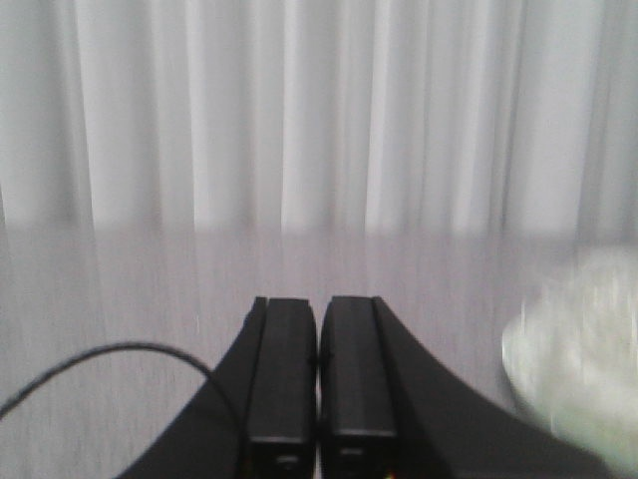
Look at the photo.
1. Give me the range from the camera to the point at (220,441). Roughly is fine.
Roughly 7 cm.
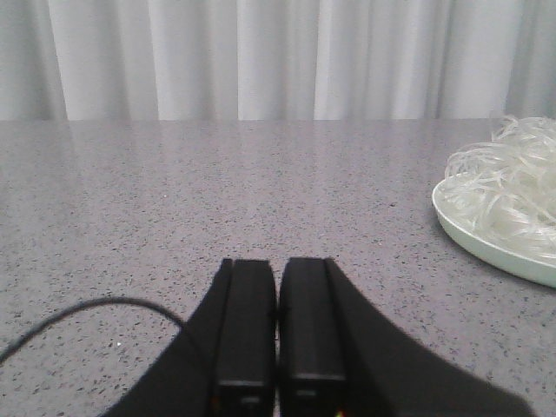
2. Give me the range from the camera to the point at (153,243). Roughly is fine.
Roughly 32 cm.
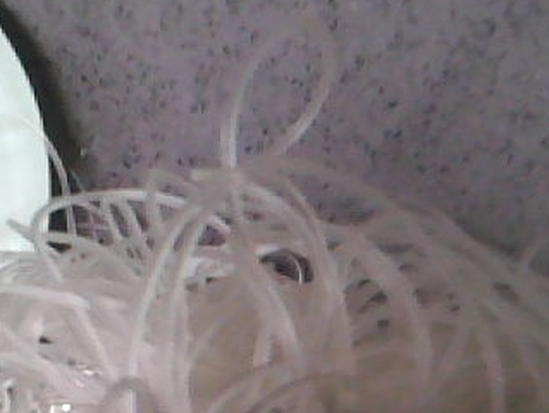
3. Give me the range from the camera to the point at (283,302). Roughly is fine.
Roughly 13 cm.
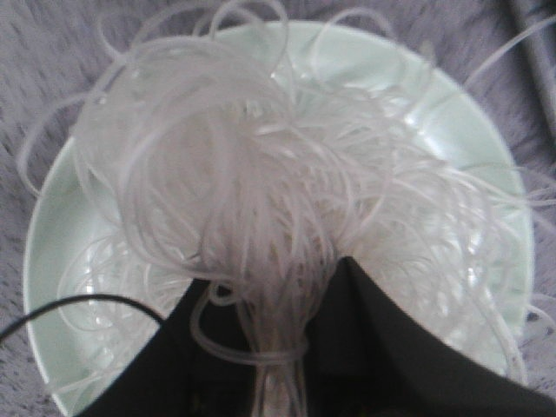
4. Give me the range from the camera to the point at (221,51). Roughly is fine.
Roughly 14 cm.
